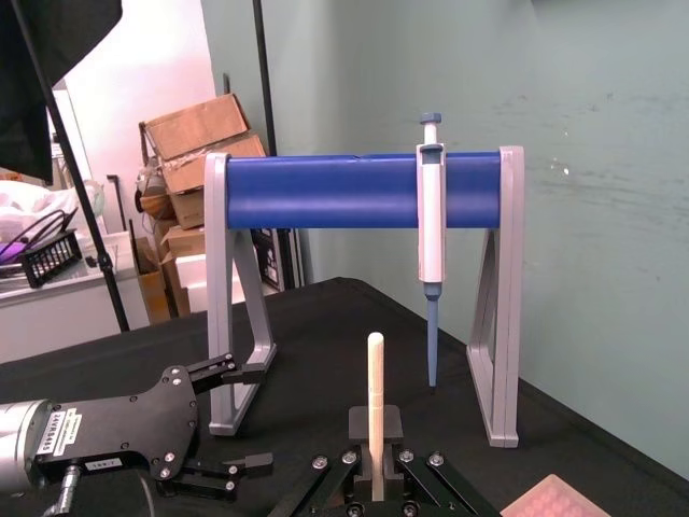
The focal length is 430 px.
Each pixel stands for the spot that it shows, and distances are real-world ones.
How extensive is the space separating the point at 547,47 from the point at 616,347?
1.614 feet

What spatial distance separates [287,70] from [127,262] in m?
0.87

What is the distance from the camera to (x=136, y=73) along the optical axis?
2231mm

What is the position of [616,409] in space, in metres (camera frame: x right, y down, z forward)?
(0.447, 0.242, 0.702)

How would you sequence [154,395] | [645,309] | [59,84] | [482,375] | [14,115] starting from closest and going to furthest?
[154,395] < [482,375] < [645,309] < [14,115] < [59,84]

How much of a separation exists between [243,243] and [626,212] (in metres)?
0.55

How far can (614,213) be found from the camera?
63.4 cm

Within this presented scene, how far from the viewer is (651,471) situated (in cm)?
37.4

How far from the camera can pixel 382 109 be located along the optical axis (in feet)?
3.53

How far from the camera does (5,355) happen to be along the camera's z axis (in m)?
1.02

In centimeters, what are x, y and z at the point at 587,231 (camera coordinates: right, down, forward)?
(38.3, -5.5, 67.7)

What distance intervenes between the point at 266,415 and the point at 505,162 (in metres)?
0.36

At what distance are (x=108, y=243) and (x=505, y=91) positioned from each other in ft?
3.93

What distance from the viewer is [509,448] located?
405mm

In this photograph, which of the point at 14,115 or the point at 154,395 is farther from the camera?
the point at 14,115

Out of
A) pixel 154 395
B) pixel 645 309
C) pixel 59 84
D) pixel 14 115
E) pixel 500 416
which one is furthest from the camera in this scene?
pixel 59 84

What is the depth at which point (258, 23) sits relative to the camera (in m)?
0.98

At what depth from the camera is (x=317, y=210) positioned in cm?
40.1

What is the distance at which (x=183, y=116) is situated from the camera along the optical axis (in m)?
1.60

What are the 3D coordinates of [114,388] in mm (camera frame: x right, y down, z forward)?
(-291, 153, 523)

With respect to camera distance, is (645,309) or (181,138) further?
(181,138)

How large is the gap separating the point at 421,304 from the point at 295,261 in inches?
30.11

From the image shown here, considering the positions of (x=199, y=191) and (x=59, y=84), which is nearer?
(x=199, y=191)
